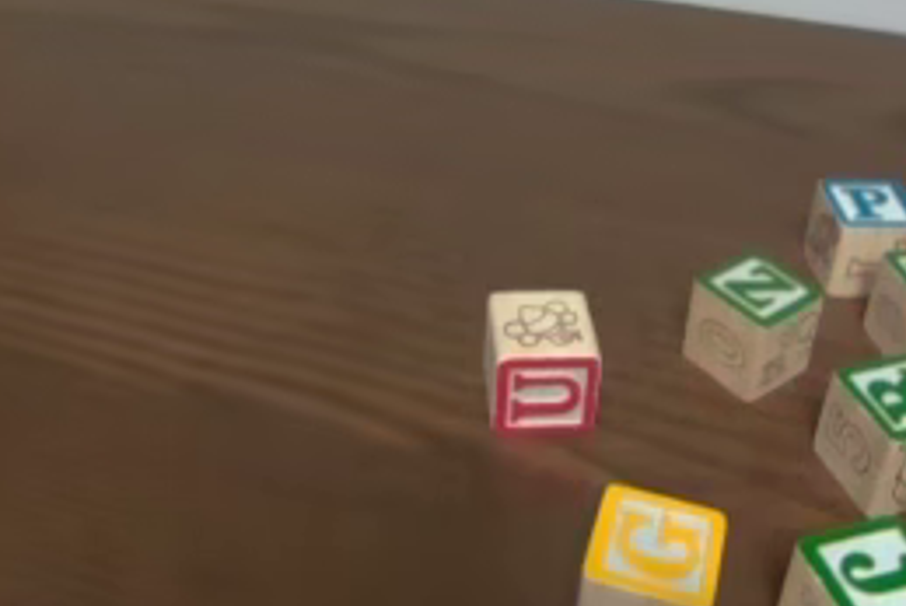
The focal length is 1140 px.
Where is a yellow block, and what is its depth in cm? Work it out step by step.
Position in the image: (659, 537)
Endpoints: (596, 531), (718, 562)
Size in pixels = √((718 - 596)² + (562 - 531)²) = 126 px
Physical size ≈ 2.9 cm
Distance = focal length · physical size / size in pixels = 1140 · 2.9 / 126 = 26.2 cm
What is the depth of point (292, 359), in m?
0.359
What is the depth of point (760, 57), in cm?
55.5
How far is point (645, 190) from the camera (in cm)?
45.1
